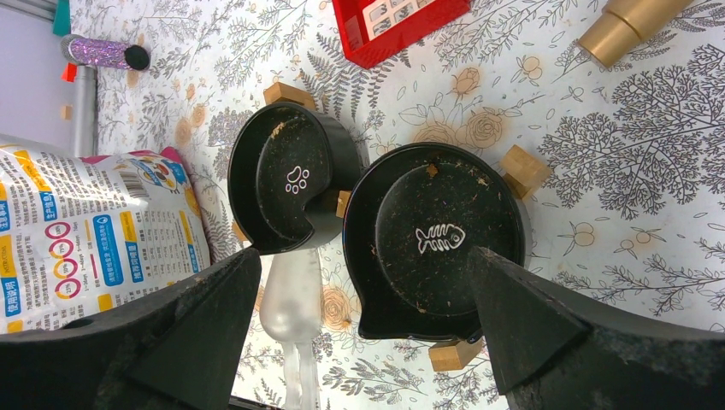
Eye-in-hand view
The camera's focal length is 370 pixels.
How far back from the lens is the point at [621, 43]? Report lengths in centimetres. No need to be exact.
about 20 cm
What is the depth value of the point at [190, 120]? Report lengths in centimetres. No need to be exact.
about 49 cm
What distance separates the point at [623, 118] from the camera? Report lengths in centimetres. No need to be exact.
about 22 cm
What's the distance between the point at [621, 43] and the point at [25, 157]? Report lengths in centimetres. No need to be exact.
about 46 cm
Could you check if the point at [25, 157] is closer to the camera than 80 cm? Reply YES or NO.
YES
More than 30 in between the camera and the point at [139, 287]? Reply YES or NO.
NO
